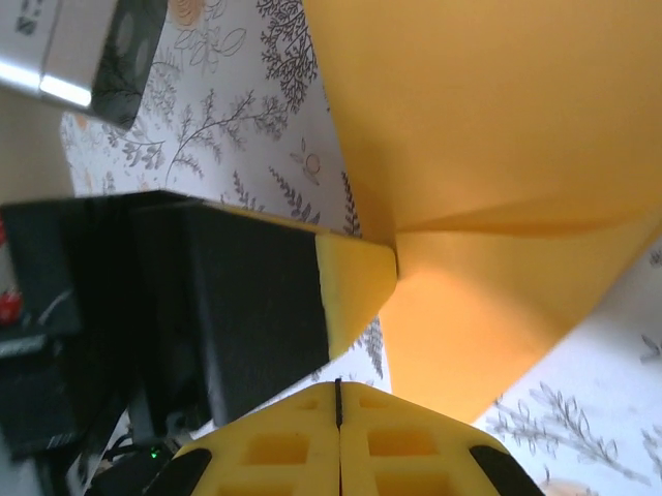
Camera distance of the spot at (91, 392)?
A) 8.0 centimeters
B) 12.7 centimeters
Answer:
A
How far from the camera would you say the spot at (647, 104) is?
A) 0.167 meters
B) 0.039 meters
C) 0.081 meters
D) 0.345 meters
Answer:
C
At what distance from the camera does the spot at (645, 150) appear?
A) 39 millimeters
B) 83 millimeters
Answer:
B
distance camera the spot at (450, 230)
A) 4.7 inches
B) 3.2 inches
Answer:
A
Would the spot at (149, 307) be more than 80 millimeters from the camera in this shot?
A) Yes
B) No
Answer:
A
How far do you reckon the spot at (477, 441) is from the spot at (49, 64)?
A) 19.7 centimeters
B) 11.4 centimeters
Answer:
B
